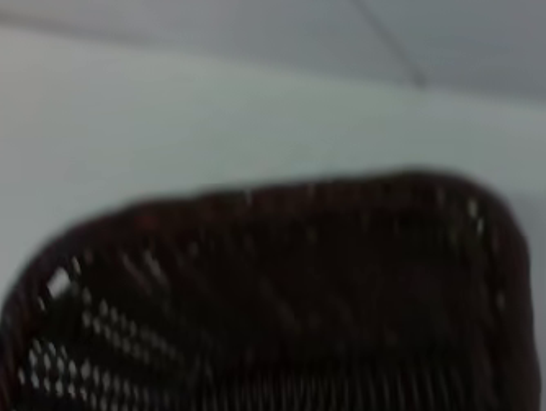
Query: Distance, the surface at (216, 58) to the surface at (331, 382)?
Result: Somewhere around 209 mm.
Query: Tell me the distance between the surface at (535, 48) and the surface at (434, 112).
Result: It comes to 78 mm.
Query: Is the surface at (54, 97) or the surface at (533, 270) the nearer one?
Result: Should be the surface at (533, 270).
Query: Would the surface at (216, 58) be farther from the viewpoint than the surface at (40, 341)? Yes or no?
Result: Yes
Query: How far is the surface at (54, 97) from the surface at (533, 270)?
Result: It's about 326 mm.
